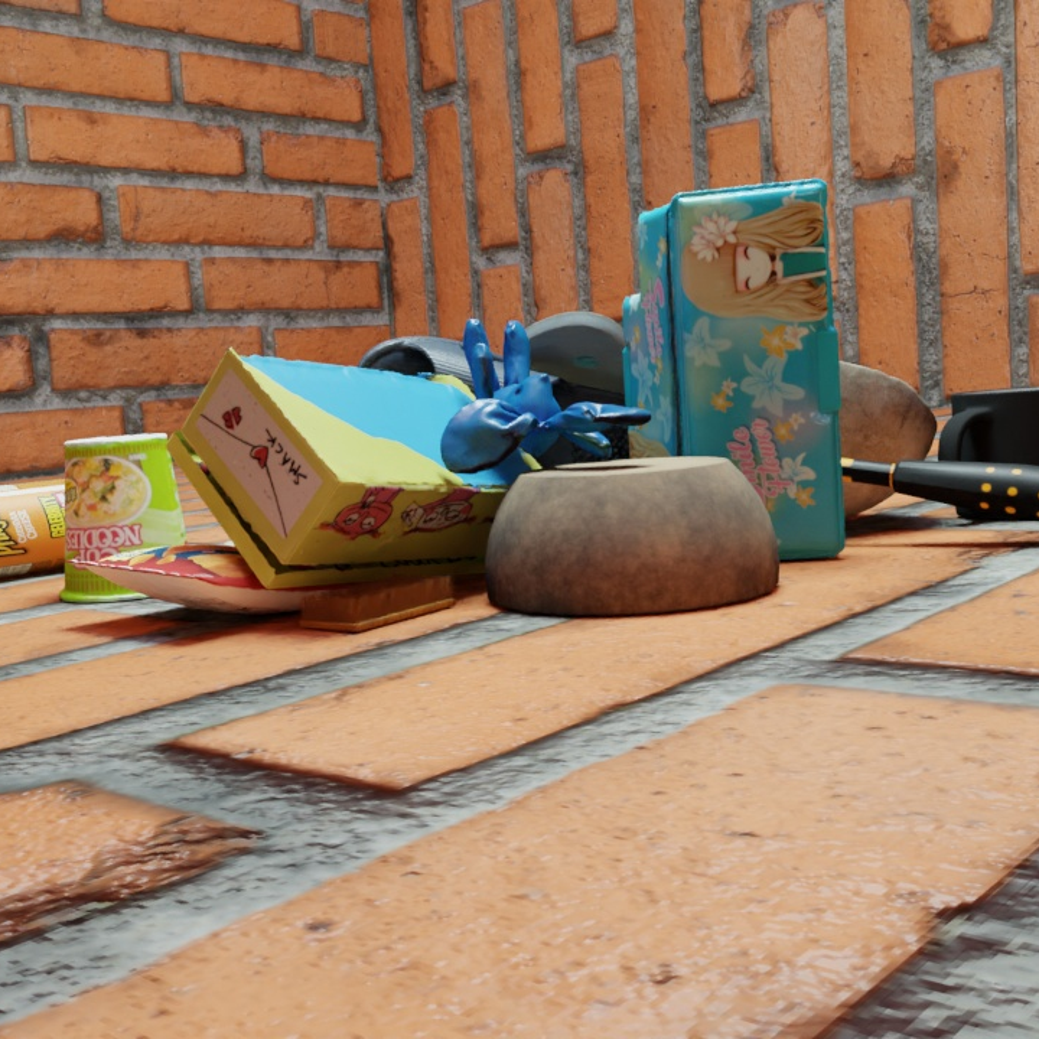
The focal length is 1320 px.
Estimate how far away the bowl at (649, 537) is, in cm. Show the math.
Opposite edges: (486, 548), (777, 537)
Physical size ≈ 16.3 cm
Apparent size = √((777 − 486)² + (548 − 537)²) = 291 px
Depth = focal length × physical size ÷ apparent size = 1320 × 16.3 ÷ 291 = 73.9 cm
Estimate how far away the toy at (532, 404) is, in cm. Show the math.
Opposite edges: (450, 419), (650, 419)
Physical size ≈ 12.0 cm
Apparent size = 650 − 450 = 200 px
Depth = focal length × physical size ÷ apparent size = 1320 × 12.0 ÷ 200 = 79.2 cm
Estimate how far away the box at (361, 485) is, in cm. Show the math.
Opposite edges: (188, 478), (512, 480)
Physical size ≈ 19.6 cm
Apparent size = √((512 − 188)² + (480 − 478)²) = 324 px
Depth = focal length × physical size ÷ apparent size = 1320 × 19.6 ÷ 324 = 79.9 cm
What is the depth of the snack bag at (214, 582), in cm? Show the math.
Opposite edges: (89, 570), (322, 586)
Physical size ≈ 13.8 cm
Apparent size = √((322 − 89)² + (586 − 570)²) = 234 px
Depth = focal length × physical size ÷ apparent size = 1320 × 13.8 ÷ 234 = 77.8 cm
